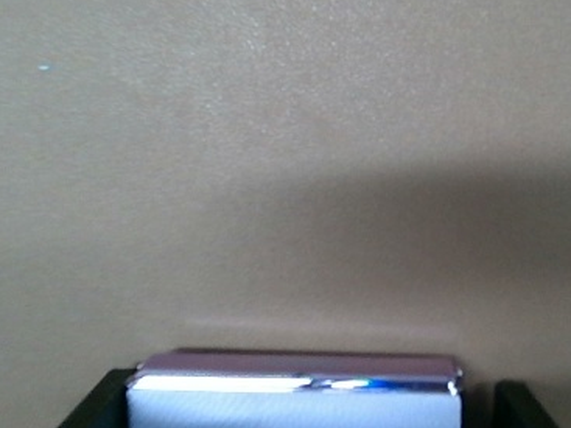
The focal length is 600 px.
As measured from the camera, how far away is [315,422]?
0.13 m

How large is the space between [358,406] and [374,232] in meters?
0.04

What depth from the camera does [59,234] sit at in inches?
6.27

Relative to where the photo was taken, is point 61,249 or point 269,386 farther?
point 61,249

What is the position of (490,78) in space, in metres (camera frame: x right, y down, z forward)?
(0.047, -0.031, 0.131)

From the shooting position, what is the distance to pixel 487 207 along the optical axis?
0.14 meters

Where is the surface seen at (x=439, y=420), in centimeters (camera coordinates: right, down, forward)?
(3.3, 4.4, 12.7)

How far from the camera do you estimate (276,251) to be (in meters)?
0.15

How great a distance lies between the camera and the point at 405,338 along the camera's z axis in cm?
14.3

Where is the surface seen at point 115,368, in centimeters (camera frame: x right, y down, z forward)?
(-4.2, 3.8, 16.0)

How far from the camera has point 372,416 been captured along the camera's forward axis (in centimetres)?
12.9

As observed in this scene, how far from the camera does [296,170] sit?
0.14 m

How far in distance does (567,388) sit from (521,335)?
16 millimetres

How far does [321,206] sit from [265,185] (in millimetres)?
14

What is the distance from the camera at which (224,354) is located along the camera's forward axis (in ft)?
0.50

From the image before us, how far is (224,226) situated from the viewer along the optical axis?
0.15m

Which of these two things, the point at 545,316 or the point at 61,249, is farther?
the point at 61,249

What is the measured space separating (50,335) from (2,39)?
75mm

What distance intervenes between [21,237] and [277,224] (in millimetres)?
66

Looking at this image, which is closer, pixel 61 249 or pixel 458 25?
pixel 458 25
